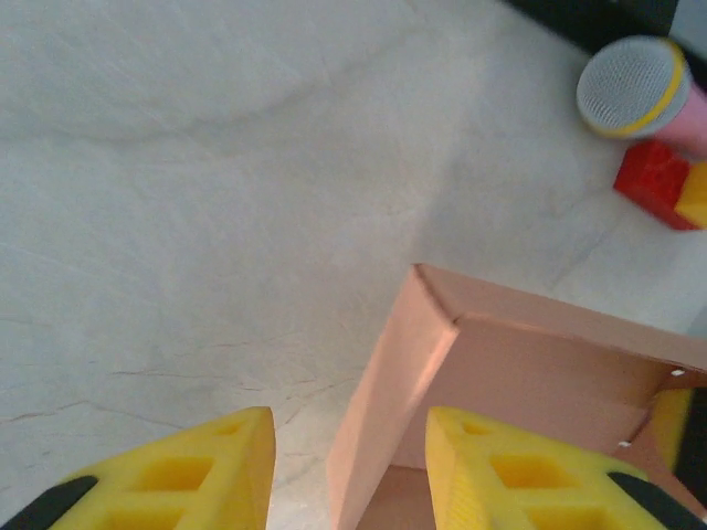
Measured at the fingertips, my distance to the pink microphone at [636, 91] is 244 mm.
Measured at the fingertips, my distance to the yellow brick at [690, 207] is 278 mm.
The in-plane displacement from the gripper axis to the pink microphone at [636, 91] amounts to 155 mm right and 56 mm up.
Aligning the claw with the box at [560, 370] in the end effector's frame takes 94 mm right and 53 mm down.
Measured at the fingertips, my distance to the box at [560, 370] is 136 mm.
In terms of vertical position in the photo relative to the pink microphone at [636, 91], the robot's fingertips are further down.
